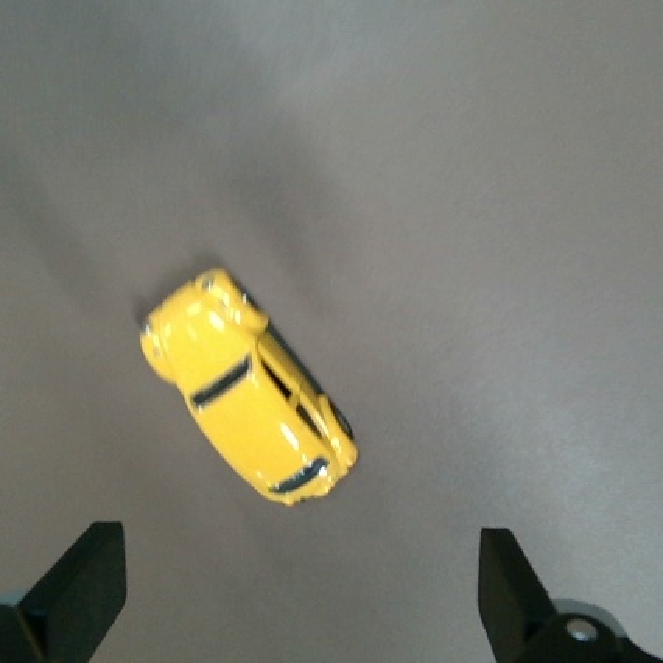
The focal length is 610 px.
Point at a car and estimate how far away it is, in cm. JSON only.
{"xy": [209, 341], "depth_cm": 23.6}
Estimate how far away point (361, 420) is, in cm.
26.9
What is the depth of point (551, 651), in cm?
9.9
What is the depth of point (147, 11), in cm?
22.6
